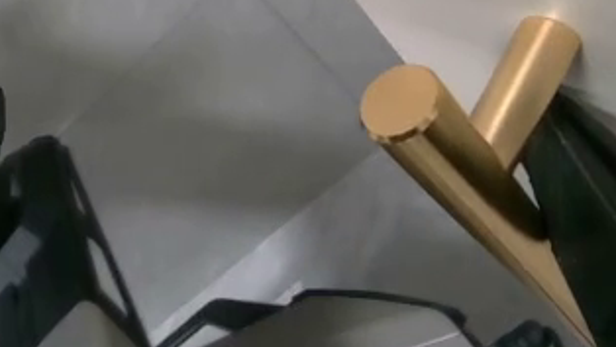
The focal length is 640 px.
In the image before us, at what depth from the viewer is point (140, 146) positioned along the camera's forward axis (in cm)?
77.3

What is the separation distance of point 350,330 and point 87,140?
0.370 metres

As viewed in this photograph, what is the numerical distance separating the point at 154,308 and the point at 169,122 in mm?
400

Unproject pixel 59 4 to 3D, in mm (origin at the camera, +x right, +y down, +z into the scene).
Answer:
(-243, -165, 593)

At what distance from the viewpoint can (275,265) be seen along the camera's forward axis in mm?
977

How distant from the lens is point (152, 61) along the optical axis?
2.254 ft

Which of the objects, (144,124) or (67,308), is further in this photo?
(144,124)

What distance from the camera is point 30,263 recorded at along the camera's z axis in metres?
0.493

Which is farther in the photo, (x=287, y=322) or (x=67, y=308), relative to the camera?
(x=287, y=322)

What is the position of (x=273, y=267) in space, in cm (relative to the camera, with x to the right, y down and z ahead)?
(-5.5, 13.9, 97.8)

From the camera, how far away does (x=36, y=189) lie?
52.3 cm

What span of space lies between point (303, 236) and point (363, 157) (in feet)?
0.481

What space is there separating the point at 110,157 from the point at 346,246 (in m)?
0.353

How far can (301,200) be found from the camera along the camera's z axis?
38.02 inches

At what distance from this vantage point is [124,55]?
0.669 meters

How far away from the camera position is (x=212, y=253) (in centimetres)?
98.8

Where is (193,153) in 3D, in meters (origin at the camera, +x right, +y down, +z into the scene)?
(-0.149, -0.025, 0.818)

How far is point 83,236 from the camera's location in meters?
0.494

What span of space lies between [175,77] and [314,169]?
28.3 cm

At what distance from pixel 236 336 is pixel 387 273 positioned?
267 millimetres
